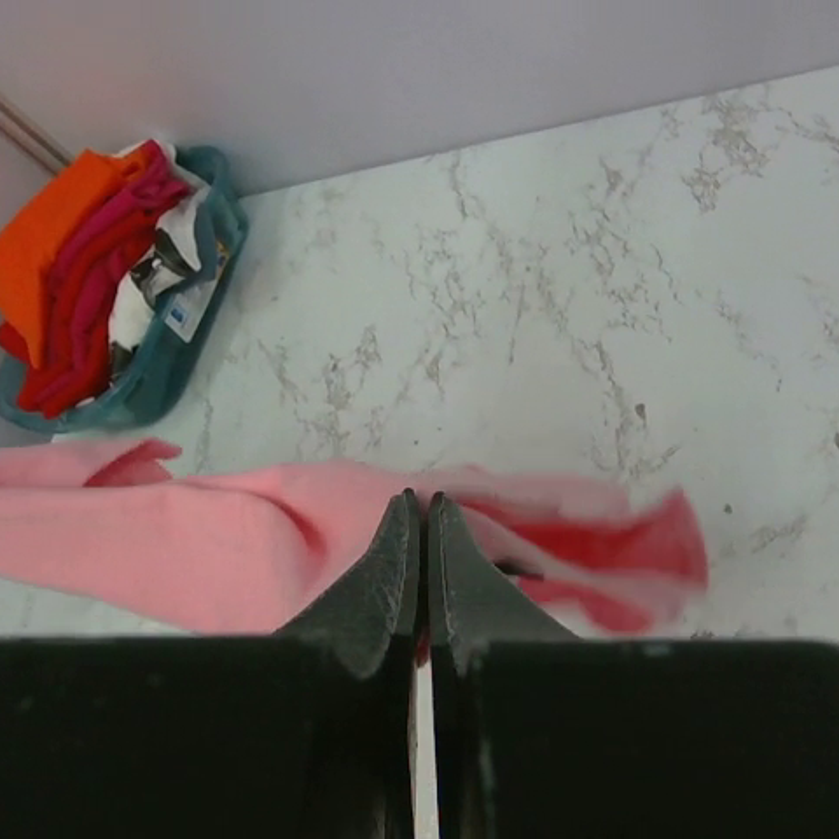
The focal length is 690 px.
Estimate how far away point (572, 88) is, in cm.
63.1
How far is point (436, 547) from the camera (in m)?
0.113
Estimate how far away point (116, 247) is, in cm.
66.2
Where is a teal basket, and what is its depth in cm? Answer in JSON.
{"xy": [145, 392], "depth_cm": 69.3}
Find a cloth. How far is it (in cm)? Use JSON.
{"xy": [21, 254], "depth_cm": 69.9}
